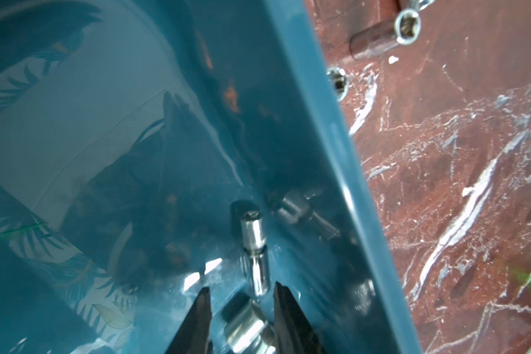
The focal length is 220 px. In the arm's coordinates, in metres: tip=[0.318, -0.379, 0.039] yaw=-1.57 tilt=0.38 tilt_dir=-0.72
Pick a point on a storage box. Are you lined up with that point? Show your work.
Storage box: pixel (304, 86)
Where the gripper would land: (235, 271)
Offset right in the image ≈ -0.002 m
Offset up in the image ≈ 0.073 m
Image right, in the arm's axes = (cos(yaw), sin(yaw)) = (cos(-1.57), sin(-1.57)) = (0.001, -1.000)
Image up, in the arm's axes = (-sin(yaw), cos(yaw)) = (1.000, 0.001)
Move = offset right × image right + offset up × image up = -0.002 × (0.001, -1.000) + 0.073 × (1.000, 0.001) = (0.073, 0.002) m
Goal = tip + move = (0.318, -0.379) + (0.073, 0.002) = (0.391, -0.377) m
Distance to move = √(0.073² + 0.002²) = 0.073 m
Lined up (within 0.02 m)? 0.073 ≥ 0.02, so no
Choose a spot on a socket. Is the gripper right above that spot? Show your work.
Socket: pixel (244, 326)
Where the gripper would land: (235, 271)
Offset right in the image ≈ 0.002 m
Offset up in the image ≈ -0.023 m
Image right, in the arm's axes = (cos(yaw), sin(yaw)) = (cos(-1.57), sin(-1.57)) = (0.001, -1.000)
Image up, in the arm's axes = (-sin(yaw), cos(yaw)) = (1.000, 0.001)
Move = offset right × image right + offset up × image up = 0.002 × (0.001, -1.000) + (-0.023) × (1.000, 0.001) = (-0.023, -0.002) m
Goal = tip + move = (0.318, -0.379) + (-0.023, -0.002) = (0.295, -0.381) m
Distance to move = √((-0.023)² + (-0.002)²) = 0.023 m
Lined up (within 0.02 m)? 0.023 ≥ 0.02, so no
